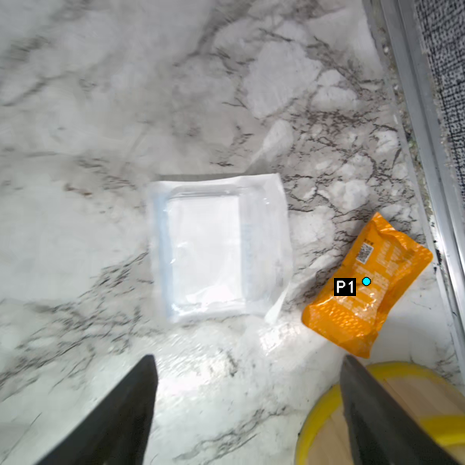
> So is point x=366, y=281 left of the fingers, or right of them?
right
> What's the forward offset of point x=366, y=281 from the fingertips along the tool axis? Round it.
about 9cm
